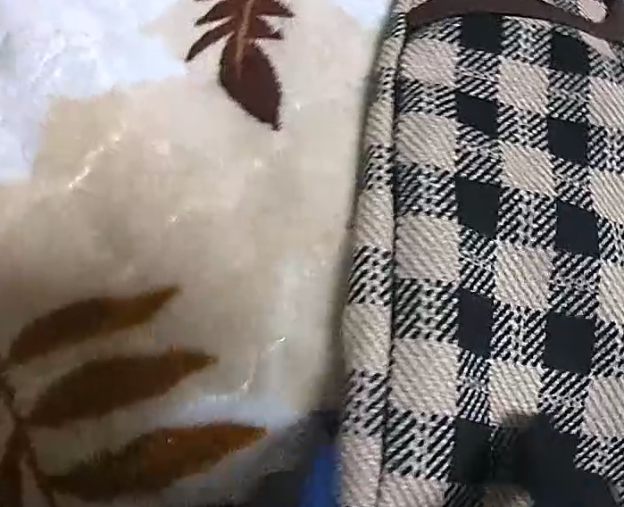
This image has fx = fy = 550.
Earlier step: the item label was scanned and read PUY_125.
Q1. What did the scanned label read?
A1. The scanned label read PUY_125.

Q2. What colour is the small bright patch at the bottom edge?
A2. Blue

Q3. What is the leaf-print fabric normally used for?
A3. Covering a bed or other surface

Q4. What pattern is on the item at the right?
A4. It has a black and beige check with a woven, diagonal texture.

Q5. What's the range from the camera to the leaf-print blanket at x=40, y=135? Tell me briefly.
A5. Roughly 5.2 inches from the viewpoint.

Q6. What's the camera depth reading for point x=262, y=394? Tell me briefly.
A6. Close to 4.5 inches.

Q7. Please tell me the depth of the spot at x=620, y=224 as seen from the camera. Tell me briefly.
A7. The depth is 5.0 inches.

